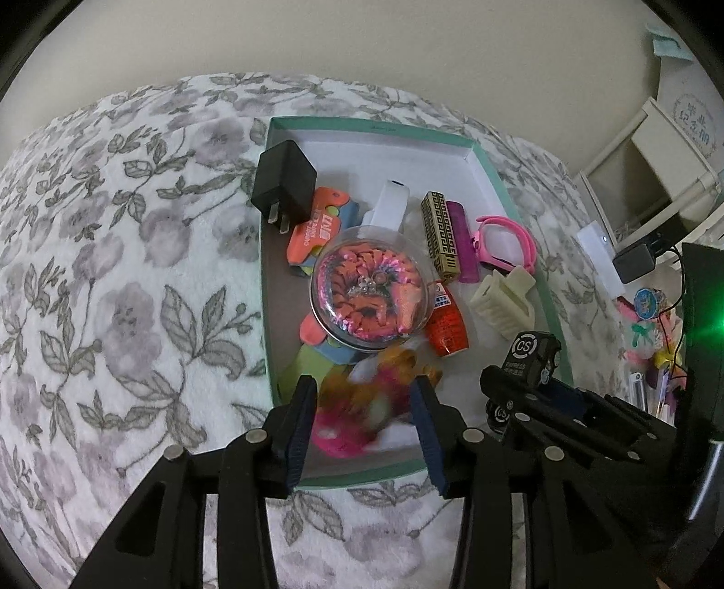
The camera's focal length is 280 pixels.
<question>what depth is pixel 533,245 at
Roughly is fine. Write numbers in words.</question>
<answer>Twenty-one centimetres</answer>
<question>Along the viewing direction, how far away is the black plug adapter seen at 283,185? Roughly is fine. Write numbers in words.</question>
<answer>Sixteen centimetres</answer>
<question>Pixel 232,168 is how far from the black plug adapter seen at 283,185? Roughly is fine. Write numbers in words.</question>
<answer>Eleven centimetres</answer>
